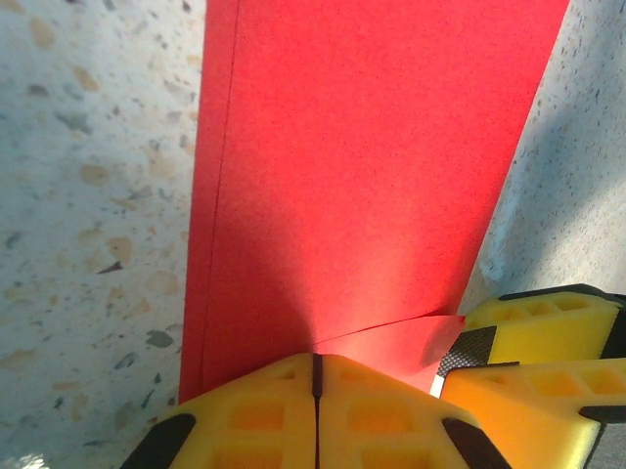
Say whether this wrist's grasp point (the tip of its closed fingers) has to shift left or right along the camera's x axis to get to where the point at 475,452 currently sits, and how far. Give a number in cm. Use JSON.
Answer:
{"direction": "right", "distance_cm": 2.2}

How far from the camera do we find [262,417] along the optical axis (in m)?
0.069

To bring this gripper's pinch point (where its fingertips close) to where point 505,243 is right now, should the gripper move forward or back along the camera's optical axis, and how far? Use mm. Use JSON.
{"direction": "forward", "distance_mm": 57}

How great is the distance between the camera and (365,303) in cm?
9.8

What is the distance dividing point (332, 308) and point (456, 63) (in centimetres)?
6.5

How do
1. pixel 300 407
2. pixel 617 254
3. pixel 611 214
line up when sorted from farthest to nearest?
pixel 617 254 > pixel 611 214 > pixel 300 407

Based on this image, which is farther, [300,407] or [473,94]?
[473,94]

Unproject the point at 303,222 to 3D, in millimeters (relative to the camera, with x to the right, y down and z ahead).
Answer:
(-2, -2, 74)

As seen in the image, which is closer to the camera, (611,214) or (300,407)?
(300,407)

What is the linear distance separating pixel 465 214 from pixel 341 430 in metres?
0.081

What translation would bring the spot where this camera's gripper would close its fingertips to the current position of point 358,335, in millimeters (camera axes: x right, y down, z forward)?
(11, -7, 8)

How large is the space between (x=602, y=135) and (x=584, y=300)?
9.2cm

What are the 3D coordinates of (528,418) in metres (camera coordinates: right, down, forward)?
(0.056, 0.048, 0.098)

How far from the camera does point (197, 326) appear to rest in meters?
0.068

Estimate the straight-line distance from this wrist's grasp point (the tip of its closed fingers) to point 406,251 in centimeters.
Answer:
3.9

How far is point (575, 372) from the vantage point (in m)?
0.105

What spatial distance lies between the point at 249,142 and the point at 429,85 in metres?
0.047

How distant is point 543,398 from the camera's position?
0.099m

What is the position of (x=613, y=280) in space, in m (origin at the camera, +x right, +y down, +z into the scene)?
(0.292, 0.046, 0.365)

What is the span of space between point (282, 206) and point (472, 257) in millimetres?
89

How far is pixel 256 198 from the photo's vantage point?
66 millimetres

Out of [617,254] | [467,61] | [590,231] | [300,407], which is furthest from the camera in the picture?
[617,254]

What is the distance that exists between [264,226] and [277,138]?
16 mm

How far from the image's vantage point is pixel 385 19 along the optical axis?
2.79 inches

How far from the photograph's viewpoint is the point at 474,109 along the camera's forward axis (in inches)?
3.95

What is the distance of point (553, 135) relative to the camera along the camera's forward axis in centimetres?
14.4
